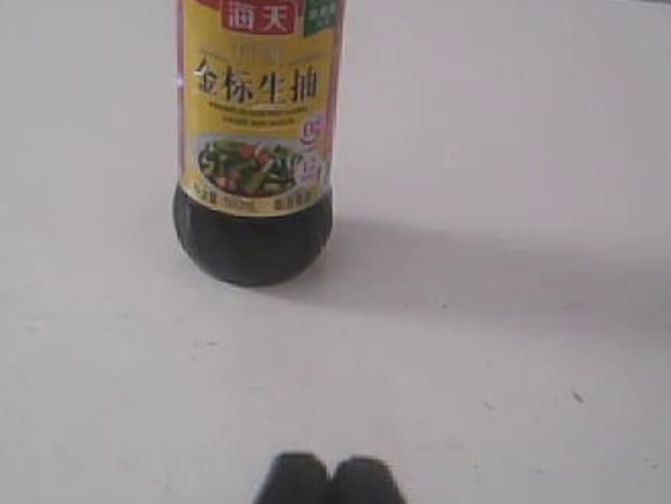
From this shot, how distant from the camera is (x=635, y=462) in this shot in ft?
1.128

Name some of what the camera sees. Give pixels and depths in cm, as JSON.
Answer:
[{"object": "bottle", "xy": [262, 64], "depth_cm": 34.1}]

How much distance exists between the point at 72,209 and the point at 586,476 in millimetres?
245

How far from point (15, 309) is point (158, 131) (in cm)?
14.6

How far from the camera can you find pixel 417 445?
1.122 feet

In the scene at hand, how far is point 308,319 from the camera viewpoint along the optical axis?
39.2cm

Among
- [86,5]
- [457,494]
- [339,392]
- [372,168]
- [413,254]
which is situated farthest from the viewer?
[86,5]

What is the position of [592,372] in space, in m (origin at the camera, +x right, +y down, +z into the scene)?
(0.097, 0.045, 0.379)

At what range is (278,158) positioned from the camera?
1.201ft

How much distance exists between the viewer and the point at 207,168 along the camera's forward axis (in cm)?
37.4

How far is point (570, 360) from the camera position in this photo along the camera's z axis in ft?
1.256

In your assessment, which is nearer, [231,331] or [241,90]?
[241,90]

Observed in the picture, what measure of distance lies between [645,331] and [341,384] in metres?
0.127

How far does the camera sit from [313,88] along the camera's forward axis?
35.5 centimetres

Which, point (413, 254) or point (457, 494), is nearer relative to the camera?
point (457, 494)

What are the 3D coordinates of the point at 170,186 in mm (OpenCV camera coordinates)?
(-76, -30, 463)

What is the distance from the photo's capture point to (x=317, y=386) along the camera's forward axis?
1.189 feet
